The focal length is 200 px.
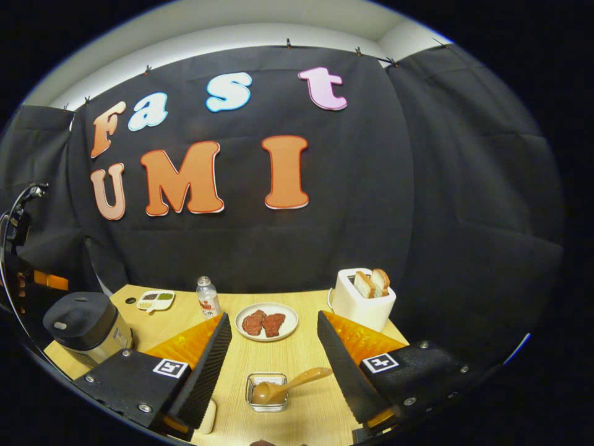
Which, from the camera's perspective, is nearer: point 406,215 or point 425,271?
point 425,271

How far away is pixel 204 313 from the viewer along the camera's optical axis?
1.635 ft

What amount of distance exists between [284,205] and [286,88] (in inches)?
21.99

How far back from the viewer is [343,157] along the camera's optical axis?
713 millimetres

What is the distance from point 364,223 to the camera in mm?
766

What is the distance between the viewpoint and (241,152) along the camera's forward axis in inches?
26.30

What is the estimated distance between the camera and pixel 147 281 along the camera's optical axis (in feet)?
2.434

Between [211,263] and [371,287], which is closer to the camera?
[371,287]

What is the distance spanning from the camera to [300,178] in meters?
0.711

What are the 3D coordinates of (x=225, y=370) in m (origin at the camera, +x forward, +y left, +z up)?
(0.326, 0.153, -0.404)

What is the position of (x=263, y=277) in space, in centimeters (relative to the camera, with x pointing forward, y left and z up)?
(77.0, 13.0, -24.9)

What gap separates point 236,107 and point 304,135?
301 mm

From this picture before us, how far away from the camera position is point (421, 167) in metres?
0.703

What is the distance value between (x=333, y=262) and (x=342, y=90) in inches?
33.07

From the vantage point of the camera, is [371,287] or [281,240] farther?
[281,240]

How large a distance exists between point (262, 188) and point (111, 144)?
81.6 centimetres

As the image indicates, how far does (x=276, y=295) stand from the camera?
0.718m
